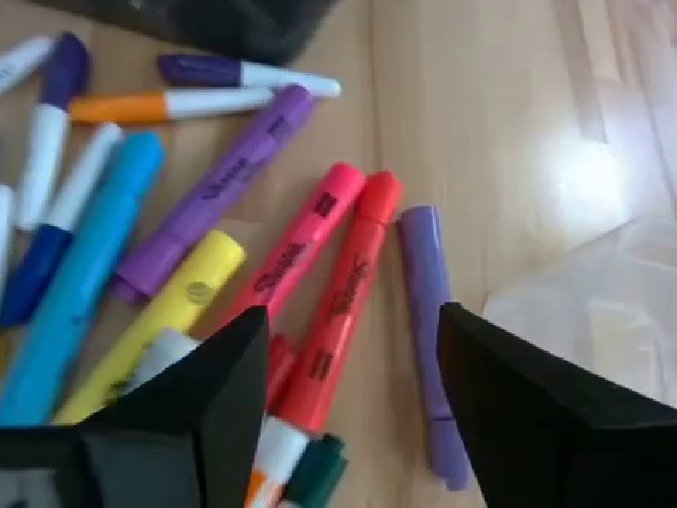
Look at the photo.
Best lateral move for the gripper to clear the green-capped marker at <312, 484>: right.
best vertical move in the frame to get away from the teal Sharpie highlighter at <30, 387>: up
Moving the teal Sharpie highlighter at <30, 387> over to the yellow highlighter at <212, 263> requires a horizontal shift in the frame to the right.
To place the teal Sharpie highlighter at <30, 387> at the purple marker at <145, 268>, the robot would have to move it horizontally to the right in the image.
